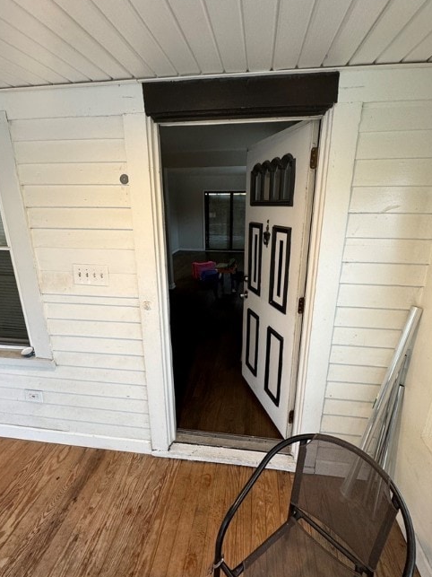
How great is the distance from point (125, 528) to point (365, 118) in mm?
2347

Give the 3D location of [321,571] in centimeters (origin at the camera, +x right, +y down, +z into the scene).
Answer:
(40, 106, 99)

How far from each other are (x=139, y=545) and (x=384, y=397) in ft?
4.76

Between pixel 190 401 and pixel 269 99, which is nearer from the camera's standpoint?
pixel 269 99

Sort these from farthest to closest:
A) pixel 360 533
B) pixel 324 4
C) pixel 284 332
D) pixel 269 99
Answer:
pixel 284 332
pixel 269 99
pixel 360 533
pixel 324 4

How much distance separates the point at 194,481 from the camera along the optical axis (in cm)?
166

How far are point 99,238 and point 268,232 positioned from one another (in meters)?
1.09

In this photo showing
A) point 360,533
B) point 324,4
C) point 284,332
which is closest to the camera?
point 324,4

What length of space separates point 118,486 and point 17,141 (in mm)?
2069

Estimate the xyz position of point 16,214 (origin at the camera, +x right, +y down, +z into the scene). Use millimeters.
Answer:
(-1139, -420, 1539)

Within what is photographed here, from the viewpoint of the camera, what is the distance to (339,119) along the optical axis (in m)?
1.19

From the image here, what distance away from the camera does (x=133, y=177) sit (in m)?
1.39

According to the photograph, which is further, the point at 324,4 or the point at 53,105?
the point at 53,105

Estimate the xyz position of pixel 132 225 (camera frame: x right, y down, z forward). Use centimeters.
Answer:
(-46, -34, 146)

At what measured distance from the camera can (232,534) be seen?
4.55 feet

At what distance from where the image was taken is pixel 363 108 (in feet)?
3.85

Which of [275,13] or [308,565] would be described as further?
[308,565]

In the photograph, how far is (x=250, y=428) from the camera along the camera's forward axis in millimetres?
1969

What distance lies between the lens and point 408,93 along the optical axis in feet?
3.72

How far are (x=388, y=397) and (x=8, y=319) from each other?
2.36m

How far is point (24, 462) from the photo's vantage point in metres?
1.81

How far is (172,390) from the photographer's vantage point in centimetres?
177

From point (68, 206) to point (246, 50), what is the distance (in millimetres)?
1149
